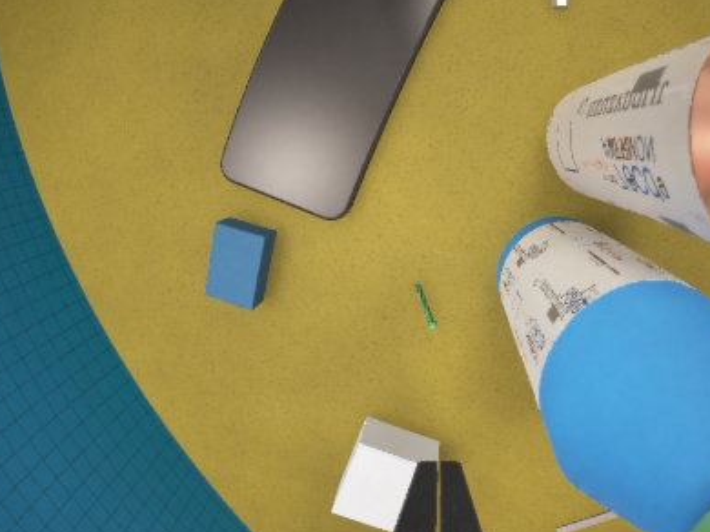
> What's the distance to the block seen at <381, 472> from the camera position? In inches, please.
8.5 in.
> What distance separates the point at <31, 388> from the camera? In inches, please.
17.9 in.
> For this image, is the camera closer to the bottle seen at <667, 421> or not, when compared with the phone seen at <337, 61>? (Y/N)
Y.
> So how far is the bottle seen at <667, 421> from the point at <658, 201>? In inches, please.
2.1 in.
